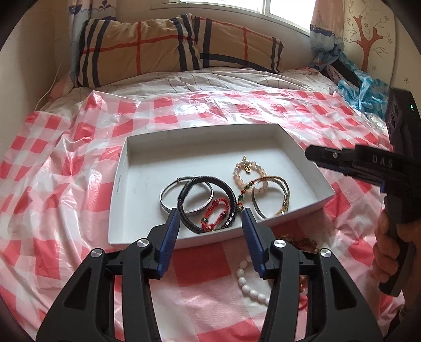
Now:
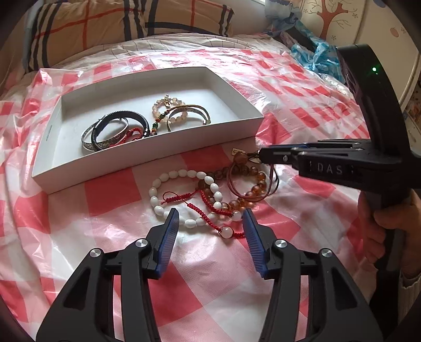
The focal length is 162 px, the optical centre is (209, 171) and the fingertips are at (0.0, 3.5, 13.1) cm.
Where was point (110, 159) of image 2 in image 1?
[206, 240]
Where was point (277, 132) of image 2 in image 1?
[340, 202]
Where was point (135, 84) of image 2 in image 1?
[210, 137]
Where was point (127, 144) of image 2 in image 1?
[225, 231]
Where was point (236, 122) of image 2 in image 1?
[315, 203]
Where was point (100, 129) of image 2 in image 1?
[184, 196]
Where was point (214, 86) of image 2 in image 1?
[286, 147]
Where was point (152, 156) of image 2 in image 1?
[239, 234]
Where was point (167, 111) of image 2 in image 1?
[251, 182]
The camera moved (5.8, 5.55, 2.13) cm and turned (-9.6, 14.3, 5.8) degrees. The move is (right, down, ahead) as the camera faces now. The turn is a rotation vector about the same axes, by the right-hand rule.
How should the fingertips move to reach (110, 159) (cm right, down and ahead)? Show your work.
Same point in image 1: (206, 240)
Lens distortion: too large to triangulate
Depth by eye ≈ 13.5 cm
Right of the camera ≈ -9.5 cm
Down from the camera ≈ -1.1 cm
From the fingertips = (right, down, depth) − fingertips = (-9.5, -1.1, 13.5) − (0.0, 3.5, 13.1) = (-9.5, -4.6, 0.4) cm
Between the fingers? no
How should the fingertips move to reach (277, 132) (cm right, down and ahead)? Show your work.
Same point in image 1: (340, 202)
Lens distortion: too large to triangulate
Depth by eye ≈ 22.7 cm
Right of the camera ≈ 10.3 cm
Down from the camera ≈ -5.9 cm
From the fingertips = (right, down, depth) − fingertips = (10.3, -5.9, 22.7) − (0.0, 3.5, 13.1) = (10.3, -9.4, 9.6) cm
Between the fingers? no
